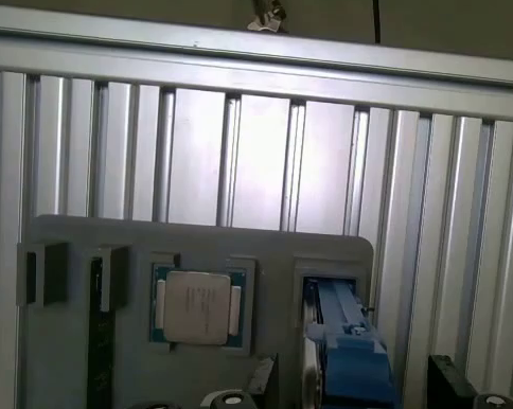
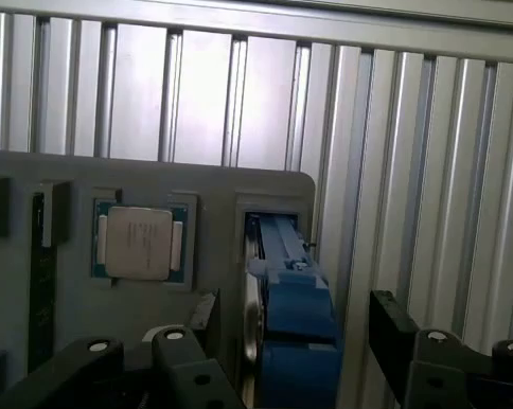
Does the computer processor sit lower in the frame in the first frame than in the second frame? Yes
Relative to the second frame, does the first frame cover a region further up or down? Up
